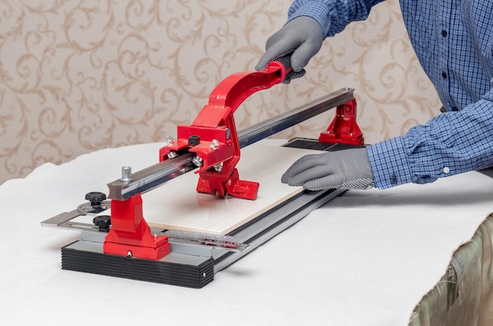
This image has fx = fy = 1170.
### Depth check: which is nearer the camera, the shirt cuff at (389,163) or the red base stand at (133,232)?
It's the red base stand.

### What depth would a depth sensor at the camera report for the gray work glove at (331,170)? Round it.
Around 2.3 m.

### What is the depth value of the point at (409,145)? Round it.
2.3 m.

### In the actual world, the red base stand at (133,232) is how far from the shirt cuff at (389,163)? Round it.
It comes to 0.6 m.

